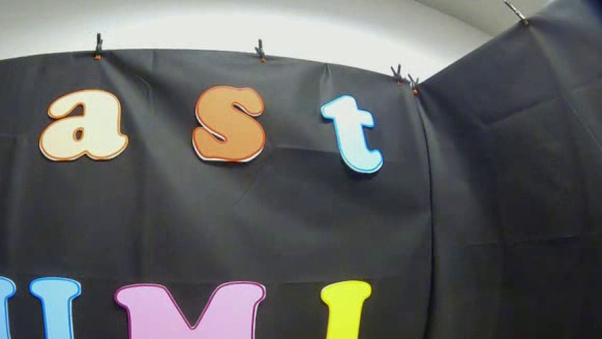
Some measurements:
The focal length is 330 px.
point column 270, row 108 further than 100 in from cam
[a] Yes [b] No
b
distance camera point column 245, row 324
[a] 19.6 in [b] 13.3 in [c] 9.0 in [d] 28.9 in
d
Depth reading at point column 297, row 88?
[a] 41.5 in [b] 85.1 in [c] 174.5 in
a
